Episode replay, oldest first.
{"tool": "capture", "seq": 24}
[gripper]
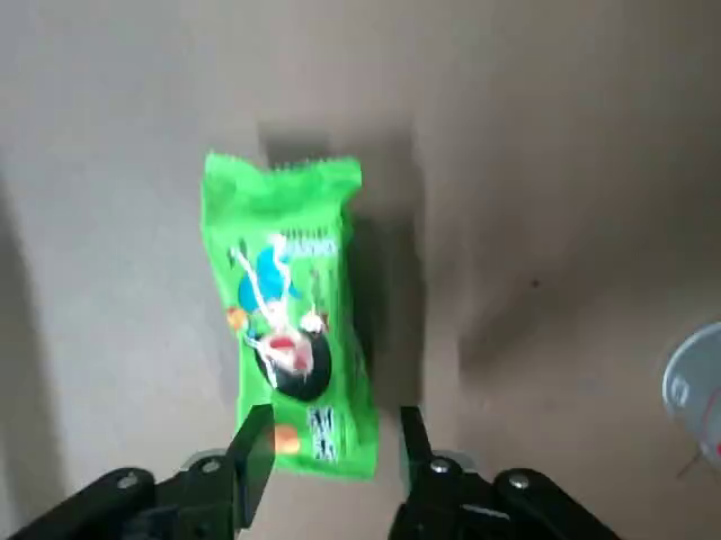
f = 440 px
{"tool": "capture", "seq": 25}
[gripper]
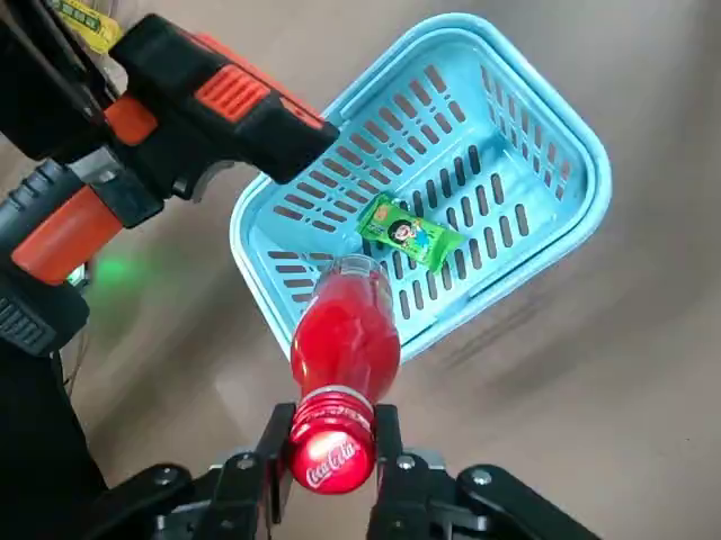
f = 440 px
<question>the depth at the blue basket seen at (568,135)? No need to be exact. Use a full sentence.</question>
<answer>The image puts the blue basket seen at (568,135) at a depth of 33 centimeters.</answer>
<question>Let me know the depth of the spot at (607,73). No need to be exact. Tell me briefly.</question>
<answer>The spot at (607,73) sits 47 centimeters from the camera.</answer>
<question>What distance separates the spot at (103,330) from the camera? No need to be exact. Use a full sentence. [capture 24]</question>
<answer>The distance between the lens and the spot at (103,330) is 20 centimeters.</answer>
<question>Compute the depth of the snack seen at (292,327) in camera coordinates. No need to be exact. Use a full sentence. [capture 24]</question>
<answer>The estimated depth of the snack seen at (292,327) from the camera is 13 centimeters.</answer>
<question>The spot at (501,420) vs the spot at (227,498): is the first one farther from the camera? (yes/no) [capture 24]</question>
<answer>yes</answer>
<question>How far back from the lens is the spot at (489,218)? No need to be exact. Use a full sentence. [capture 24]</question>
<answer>The spot at (489,218) has a depth from the camera of 16 centimeters.</answer>
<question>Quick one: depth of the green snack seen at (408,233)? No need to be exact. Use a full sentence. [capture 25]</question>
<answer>The estimated depth of the green snack seen at (408,233) from the camera is 52 centimeters.</answer>
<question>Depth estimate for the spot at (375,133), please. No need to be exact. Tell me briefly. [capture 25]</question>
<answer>The camera depth at the spot at (375,133) is 45 centimeters.</answer>
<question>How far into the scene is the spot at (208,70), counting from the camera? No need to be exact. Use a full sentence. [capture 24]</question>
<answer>The range from the camera to the spot at (208,70) is 16 centimeters.</answer>
